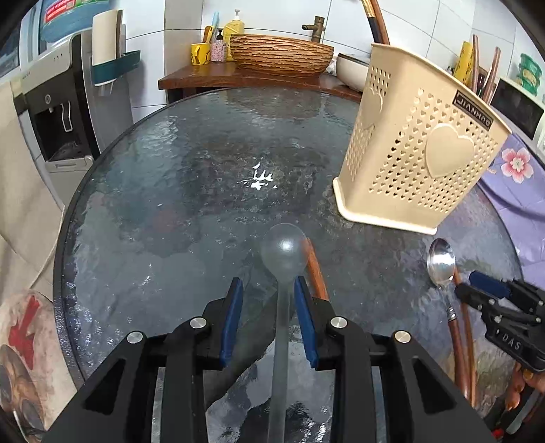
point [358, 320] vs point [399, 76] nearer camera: point [399, 76]
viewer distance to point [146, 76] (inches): 21.4
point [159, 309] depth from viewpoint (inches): 4.7
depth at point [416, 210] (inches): 7.0
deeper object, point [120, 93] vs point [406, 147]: point [120, 93]
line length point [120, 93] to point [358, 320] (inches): 35.2
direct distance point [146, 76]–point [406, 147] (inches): 32.8
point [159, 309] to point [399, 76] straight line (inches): 8.5
